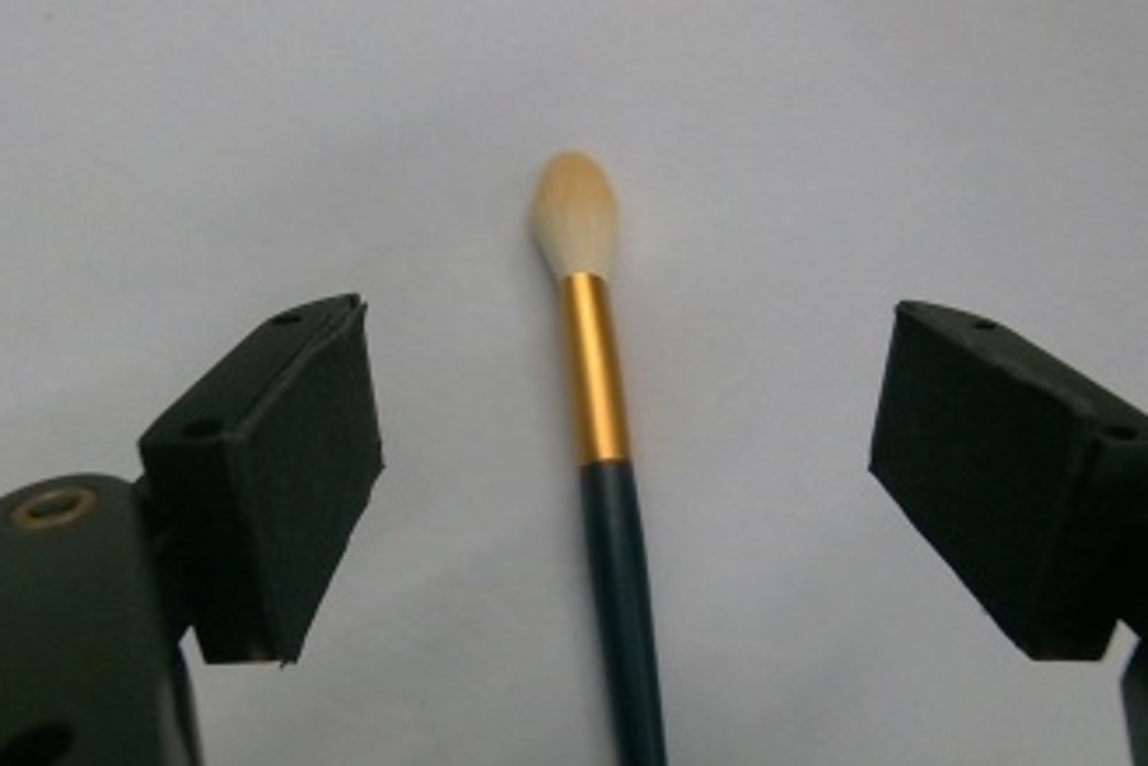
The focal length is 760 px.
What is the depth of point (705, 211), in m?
0.21
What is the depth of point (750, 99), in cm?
22.4
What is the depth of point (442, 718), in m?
0.16
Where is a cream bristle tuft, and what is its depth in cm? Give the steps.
Position in the image: (575, 222)
Endpoints: (532, 217), (612, 211)
Apparent size = √((612 - 532)² + (217 - 211)²) = 80 px
True size ≈ 2.0 cm
Distance from the camera = focal length · true size / apparent size = 760 · 2.0 / 80 = 19.0 cm
